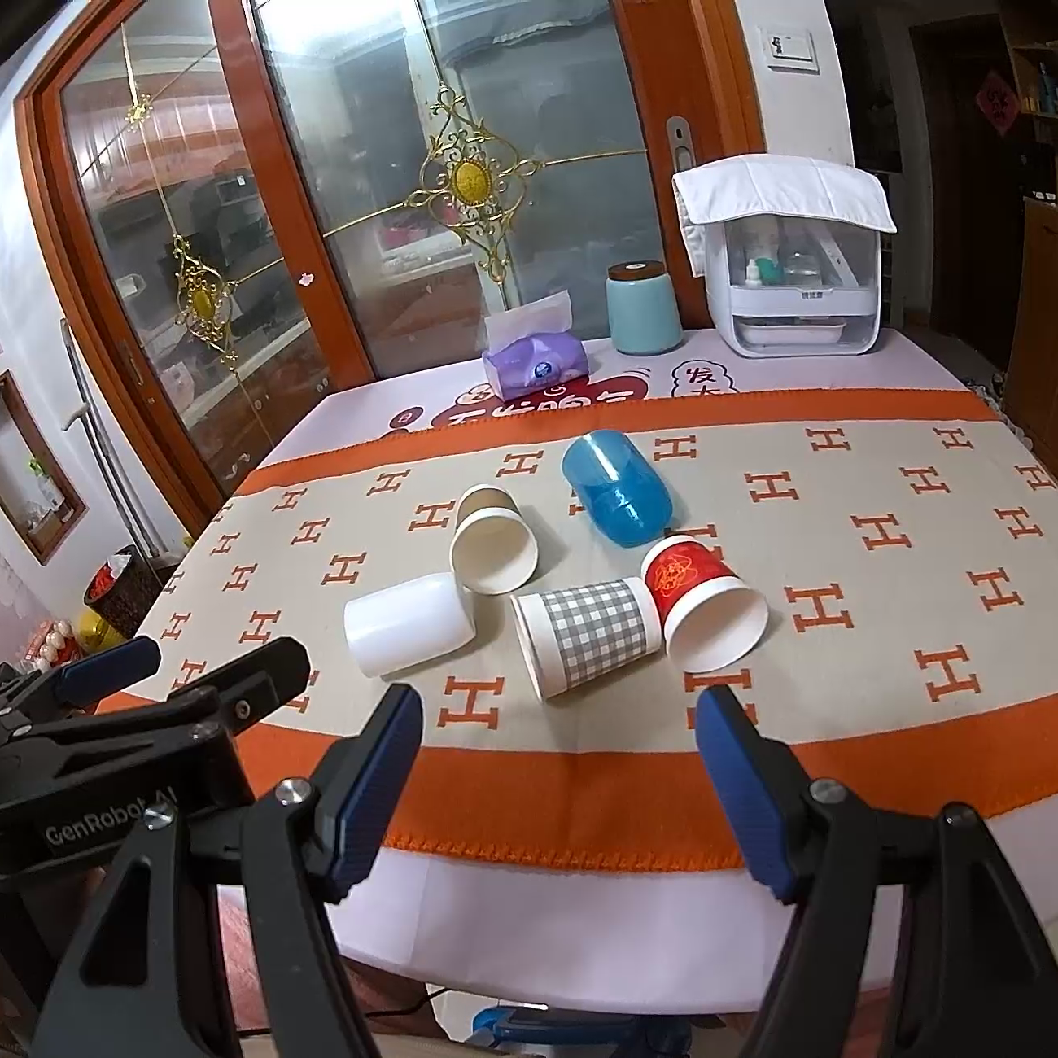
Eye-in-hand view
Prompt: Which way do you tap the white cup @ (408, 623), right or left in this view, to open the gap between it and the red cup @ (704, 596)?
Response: Left

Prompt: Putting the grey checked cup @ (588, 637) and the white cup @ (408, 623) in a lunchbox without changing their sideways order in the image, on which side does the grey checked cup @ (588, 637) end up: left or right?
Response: Right

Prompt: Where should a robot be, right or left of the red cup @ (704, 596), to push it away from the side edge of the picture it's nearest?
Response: Right

